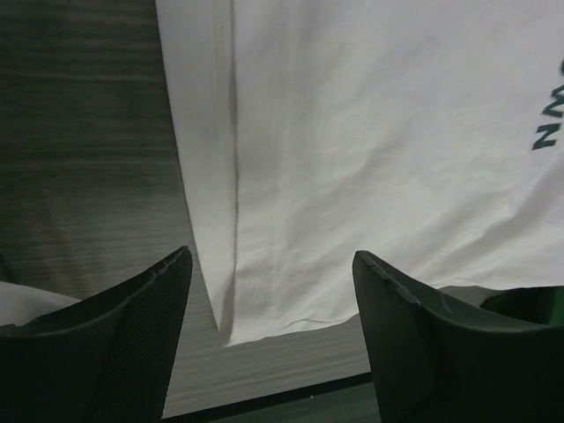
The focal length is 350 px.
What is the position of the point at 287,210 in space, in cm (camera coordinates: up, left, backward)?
(0.2, -0.3, -20.0)

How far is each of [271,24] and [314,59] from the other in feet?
0.082

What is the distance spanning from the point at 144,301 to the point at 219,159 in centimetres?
9.2

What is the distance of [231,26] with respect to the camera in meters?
0.140

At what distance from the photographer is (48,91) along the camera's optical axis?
0.436 feet

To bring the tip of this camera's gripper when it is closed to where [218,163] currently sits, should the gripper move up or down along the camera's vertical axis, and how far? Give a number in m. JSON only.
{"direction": "up", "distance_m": 0.043}

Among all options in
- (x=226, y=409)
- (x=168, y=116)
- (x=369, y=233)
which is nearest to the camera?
(x=168, y=116)

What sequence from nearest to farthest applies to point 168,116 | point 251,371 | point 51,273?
point 168,116 → point 51,273 → point 251,371

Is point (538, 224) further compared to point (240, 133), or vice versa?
point (538, 224)

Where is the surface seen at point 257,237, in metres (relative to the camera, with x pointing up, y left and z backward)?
(-0.014, 0.015, -0.205)

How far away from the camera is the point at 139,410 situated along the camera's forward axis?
9.2 centimetres

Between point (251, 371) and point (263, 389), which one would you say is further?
point (263, 389)

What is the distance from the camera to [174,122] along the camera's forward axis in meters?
0.154

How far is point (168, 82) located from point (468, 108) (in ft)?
0.544

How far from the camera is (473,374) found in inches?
2.36

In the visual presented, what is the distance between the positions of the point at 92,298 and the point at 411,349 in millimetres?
84

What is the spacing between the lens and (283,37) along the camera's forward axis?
148mm

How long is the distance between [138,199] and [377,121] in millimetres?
130

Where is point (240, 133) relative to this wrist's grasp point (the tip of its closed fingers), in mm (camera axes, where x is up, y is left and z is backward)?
(57, 17, -17)

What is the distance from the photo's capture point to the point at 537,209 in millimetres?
277

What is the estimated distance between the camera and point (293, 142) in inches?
6.99

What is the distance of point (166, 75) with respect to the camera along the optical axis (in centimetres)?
14.2

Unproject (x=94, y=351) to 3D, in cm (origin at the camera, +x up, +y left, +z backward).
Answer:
(-2.8, 3.8, -6.8)

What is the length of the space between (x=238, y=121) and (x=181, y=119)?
0.084 ft

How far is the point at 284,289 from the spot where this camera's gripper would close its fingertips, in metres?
0.094

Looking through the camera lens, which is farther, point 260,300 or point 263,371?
point 263,371

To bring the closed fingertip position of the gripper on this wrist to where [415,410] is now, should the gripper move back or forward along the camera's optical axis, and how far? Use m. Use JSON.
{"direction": "back", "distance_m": 0.064}
